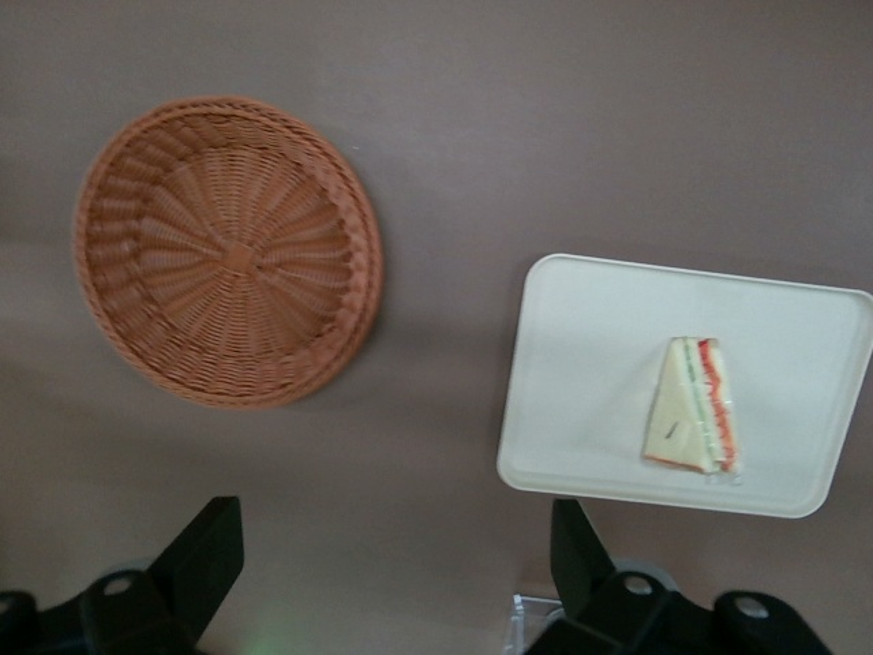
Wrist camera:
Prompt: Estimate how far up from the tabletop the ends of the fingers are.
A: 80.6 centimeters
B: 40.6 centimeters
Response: B

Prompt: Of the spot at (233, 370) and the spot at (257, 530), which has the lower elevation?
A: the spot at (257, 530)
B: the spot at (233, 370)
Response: A

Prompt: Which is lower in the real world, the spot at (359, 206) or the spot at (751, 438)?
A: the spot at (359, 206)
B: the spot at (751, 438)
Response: B

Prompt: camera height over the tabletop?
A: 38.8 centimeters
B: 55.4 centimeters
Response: B

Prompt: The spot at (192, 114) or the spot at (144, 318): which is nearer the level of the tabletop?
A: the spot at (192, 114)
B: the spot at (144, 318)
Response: B

